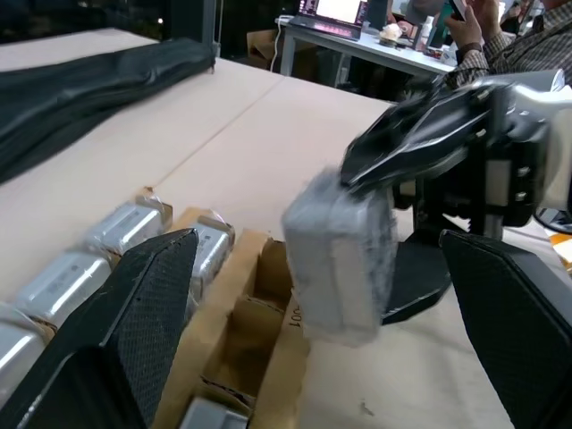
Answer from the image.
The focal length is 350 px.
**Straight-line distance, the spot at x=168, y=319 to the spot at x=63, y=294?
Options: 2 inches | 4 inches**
4 inches

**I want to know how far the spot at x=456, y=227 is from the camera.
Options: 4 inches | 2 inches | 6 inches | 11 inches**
6 inches

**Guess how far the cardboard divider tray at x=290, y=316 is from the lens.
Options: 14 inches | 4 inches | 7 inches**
7 inches

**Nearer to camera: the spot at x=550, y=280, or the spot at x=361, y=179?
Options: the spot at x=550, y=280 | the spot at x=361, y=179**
the spot at x=550, y=280

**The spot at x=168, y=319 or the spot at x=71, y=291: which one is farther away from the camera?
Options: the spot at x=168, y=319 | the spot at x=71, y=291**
the spot at x=71, y=291

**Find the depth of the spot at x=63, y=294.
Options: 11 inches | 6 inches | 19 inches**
6 inches

